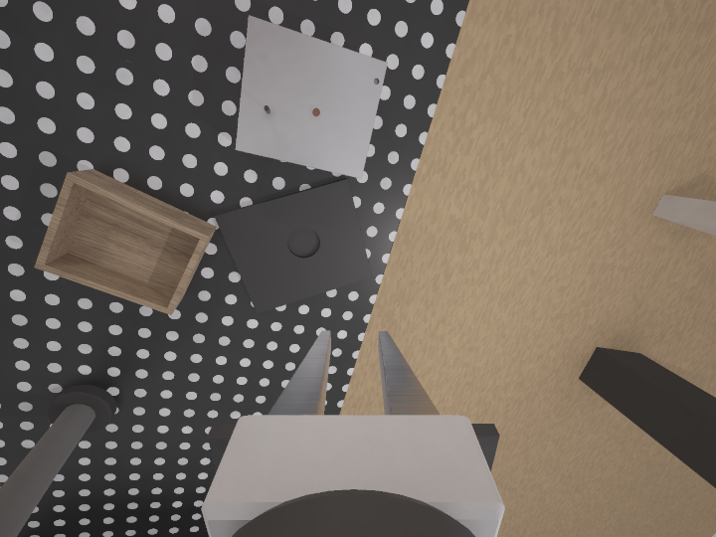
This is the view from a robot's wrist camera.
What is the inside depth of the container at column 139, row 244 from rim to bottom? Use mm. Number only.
46
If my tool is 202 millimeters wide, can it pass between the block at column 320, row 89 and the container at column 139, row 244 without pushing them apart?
no
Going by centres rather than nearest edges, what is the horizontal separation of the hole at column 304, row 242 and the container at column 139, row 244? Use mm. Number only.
233
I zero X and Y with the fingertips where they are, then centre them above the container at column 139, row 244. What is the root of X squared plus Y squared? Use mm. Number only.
247
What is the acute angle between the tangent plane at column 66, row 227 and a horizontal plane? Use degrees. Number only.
90
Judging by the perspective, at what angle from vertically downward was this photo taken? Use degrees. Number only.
25
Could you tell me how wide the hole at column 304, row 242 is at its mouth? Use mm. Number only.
51
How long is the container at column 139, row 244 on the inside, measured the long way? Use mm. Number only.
147
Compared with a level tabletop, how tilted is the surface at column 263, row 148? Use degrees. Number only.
0
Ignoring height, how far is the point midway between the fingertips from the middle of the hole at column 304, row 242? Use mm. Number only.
44
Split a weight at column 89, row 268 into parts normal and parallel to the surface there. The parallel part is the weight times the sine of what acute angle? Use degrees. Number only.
89
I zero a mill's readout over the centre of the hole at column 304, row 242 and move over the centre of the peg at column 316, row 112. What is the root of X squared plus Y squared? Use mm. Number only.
182
